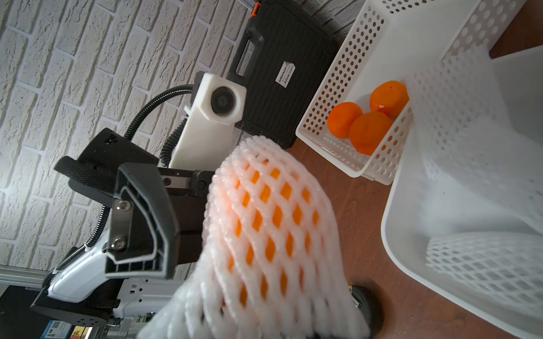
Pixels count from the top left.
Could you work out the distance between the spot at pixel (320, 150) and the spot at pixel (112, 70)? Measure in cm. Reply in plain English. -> Estimated: 61.2 cm.
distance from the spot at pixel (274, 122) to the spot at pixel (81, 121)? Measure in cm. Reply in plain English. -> 56.1 cm
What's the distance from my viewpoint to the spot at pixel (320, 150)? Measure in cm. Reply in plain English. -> Depth: 38.6 cm.
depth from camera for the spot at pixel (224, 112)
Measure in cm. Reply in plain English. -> Somewhere near 16.3 cm.
